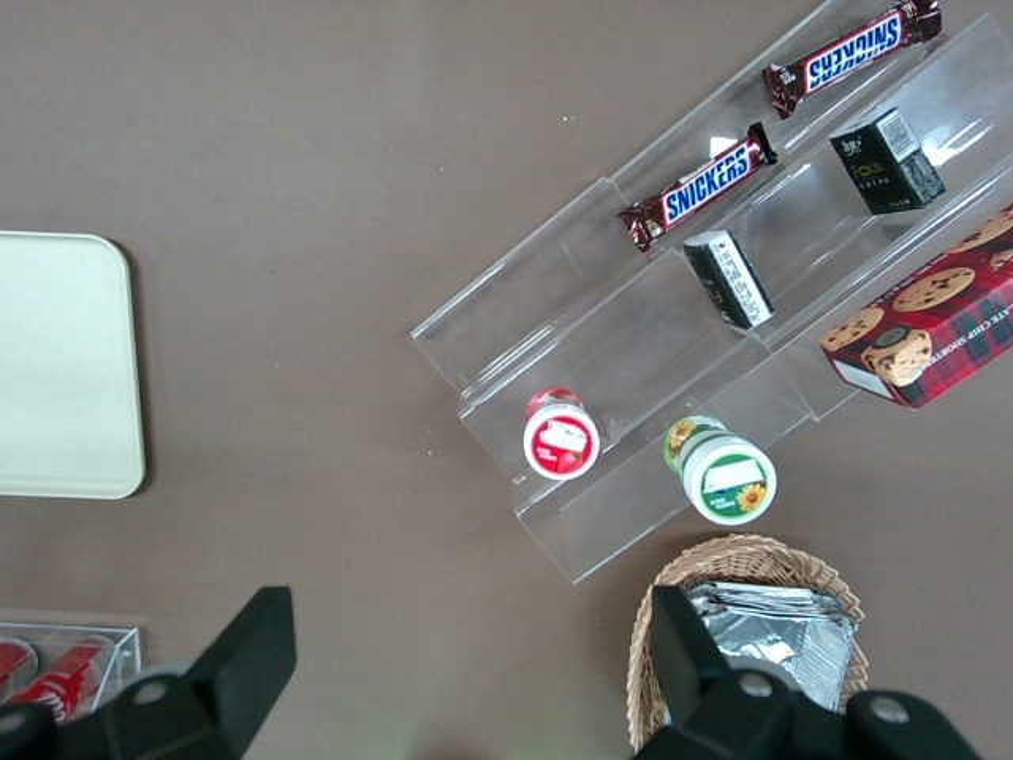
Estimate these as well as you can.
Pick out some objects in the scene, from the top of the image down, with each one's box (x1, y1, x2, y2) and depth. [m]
- clear plastic bin: [415, 16, 1013, 581], 0.602 m
- chocolate candy bar: [619, 124, 777, 252], 0.510 m
- chocolate candy bar: [684, 230, 774, 329], 0.429 m
- white red-labeled jar: [522, 386, 600, 481], 0.404 m
- white red-labeled jar: [663, 415, 777, 526], 0.371 m
- wicker basket: [627, 534, 869, 750], 0.621 m
- silver foil packet: [687, 583, 858, 711], 0.580 m

